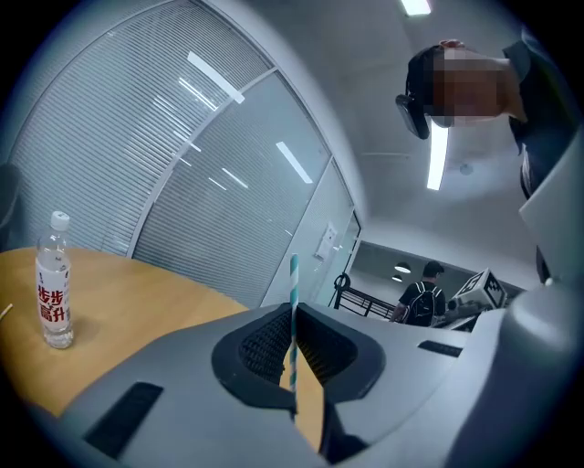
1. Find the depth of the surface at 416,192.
2.12 m
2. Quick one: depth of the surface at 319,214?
1.57 m
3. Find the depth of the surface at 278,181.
1.07 m
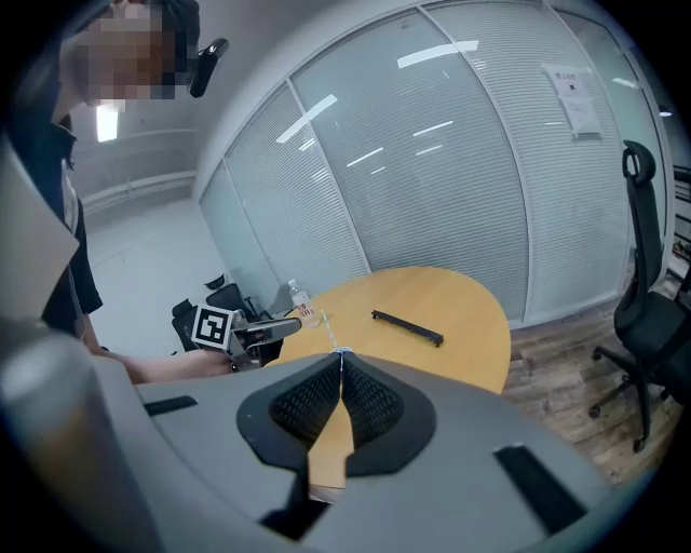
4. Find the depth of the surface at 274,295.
1.93 m
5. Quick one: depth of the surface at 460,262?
0.91 m
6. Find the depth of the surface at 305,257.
1.45 m
